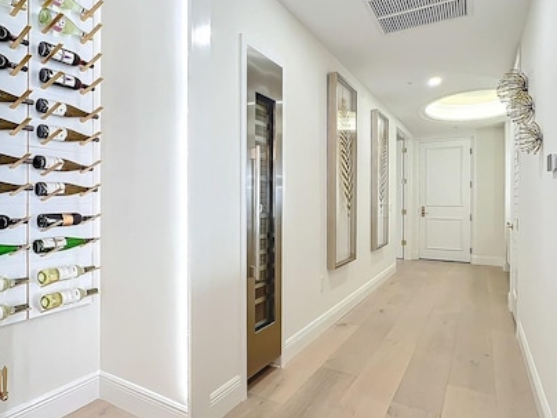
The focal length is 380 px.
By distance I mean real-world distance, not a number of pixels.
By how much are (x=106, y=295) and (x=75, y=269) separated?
257 mm

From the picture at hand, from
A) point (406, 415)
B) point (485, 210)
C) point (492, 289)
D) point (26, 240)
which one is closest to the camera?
point (26, 240)

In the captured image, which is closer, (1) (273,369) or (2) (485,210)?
(1) (273,369)

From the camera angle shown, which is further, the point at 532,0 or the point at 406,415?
the point at 532,0

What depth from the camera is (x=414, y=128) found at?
719cm

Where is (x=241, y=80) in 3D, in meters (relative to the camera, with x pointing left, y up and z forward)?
(0.22, 0.75, 2.17)

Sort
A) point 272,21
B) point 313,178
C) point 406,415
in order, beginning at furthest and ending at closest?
point 313,178 > point 272,21 > point 406,415

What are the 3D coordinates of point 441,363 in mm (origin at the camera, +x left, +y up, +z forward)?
(-1149, -1100, 2799)

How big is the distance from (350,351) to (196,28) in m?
2.50

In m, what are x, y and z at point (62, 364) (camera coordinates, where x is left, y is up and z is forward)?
(1.17, -0.84, 1.95)

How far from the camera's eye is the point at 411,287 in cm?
525

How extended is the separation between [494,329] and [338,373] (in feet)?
5.99

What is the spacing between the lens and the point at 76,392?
2.00 m

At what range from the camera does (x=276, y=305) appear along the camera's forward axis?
2557 mm

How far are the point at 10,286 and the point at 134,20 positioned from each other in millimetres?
1498

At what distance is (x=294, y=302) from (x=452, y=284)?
348 centimetres

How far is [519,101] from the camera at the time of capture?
2.47 metres

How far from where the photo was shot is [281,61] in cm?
266

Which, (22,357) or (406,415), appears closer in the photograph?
(22,357)

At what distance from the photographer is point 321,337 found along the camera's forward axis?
3258 millimetres

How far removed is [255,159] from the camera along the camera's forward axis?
2.33 metres

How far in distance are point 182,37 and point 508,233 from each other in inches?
218

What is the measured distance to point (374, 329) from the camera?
3503 millimetres
